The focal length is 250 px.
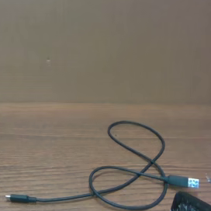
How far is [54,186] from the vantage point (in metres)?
0.355

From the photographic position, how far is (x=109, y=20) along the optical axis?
0.580 metres

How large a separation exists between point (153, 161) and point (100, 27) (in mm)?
315

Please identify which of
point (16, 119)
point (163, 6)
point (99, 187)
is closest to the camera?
point (99, 187)

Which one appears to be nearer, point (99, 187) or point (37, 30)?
point (99, 187)

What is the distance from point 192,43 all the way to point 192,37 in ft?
0.041

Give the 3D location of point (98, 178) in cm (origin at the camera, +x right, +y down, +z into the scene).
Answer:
(-1.2, 11.0, 38.7)

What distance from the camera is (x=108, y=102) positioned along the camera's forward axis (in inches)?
26.00

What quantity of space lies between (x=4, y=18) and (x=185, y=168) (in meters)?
0.464

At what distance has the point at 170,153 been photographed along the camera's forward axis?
0.478 metres

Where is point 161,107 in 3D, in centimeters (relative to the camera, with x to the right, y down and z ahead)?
(13.2, 0.5, 66.7)

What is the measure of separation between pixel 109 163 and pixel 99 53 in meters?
0.284

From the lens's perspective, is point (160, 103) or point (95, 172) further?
point (160, 103)

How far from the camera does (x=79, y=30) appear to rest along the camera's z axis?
0.574 metres

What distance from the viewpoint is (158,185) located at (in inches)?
15.39

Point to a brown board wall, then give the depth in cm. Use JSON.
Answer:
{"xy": [36, 36], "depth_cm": 55.6}

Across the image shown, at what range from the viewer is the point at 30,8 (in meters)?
0.531

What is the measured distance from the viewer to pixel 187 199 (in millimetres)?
94
